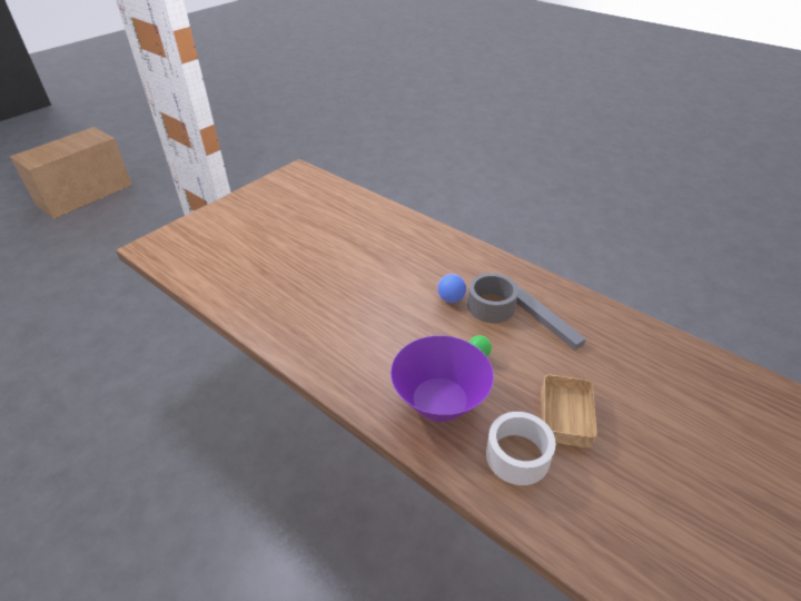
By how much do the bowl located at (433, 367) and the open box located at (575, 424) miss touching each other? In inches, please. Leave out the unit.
3.7
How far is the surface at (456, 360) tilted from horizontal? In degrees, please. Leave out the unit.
62
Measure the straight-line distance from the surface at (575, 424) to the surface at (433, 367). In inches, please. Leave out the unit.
9.8
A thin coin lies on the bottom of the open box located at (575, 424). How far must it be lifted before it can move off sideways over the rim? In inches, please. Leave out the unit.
1.1
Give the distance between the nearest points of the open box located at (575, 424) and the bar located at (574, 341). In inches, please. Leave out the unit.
3.6
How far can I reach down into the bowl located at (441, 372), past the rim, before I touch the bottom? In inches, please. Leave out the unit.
2.7
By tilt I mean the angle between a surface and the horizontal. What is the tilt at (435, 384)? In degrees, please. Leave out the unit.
1
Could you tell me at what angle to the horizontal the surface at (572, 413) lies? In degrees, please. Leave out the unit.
0
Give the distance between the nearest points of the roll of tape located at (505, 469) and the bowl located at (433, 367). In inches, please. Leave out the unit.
1.3
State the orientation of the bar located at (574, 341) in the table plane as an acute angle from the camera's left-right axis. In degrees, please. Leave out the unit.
56
